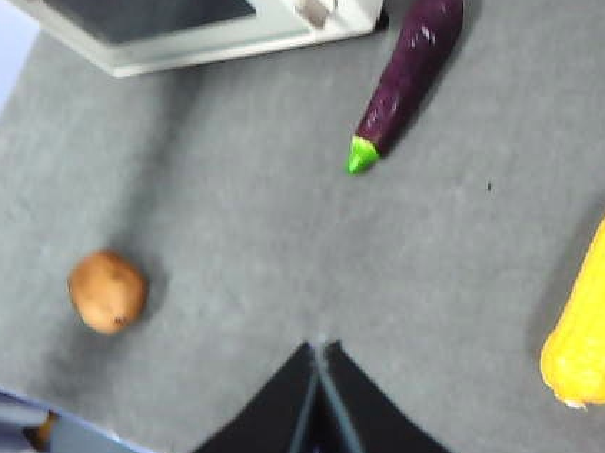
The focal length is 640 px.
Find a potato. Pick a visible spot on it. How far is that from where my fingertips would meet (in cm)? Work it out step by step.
Where the fingertips would meet: at (324, 356), depth ≈ 13.4 cm
Potato: at (109, 290), depth ≈ 58.0 cm
Forward = object depth - fingertip depth = 58.0 - 13.4 = 44.6 cm
Right of the fingertips ≈ -19.3 cm
Down from the fingertips ≈ 2.7 cm
Total distance = √(forward² + right² + down²) = √(44.6² + (-19.3)² + 2.7²) = 48.7 cm
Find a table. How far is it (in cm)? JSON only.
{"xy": [229, 263], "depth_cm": 58.3}
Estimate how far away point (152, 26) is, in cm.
63.8
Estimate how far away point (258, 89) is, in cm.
64.8
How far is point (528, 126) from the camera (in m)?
0.468
